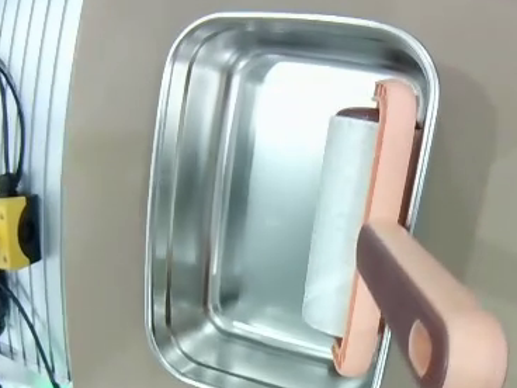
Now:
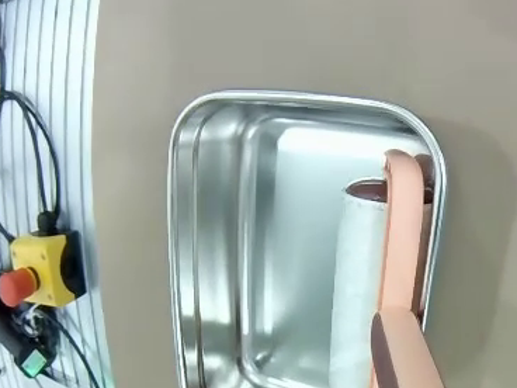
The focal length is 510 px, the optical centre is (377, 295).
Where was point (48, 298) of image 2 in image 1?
[3, 261]
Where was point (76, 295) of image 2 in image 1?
[31, 261]
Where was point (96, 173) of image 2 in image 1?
[73, 112]
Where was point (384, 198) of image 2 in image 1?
[376, 118]
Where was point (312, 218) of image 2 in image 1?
[293, 154]
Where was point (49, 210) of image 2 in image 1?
[11, 171]
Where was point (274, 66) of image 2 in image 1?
[268, 9]
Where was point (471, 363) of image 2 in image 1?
hidden
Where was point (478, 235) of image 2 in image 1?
[457, 174]
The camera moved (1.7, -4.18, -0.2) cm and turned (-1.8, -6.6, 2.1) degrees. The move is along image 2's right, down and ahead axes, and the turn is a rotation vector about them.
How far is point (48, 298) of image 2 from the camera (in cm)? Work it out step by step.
Same point in image 1: (3, 261)
Lens distortion: too large to triangulate
Depth by eye ≈ 49.3 cm
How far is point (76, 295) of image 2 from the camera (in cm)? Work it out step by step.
Same point in image 1: (31, 261)
Lens distortion: too large to triangulate
Depth by eye ≈ 52.7 cm
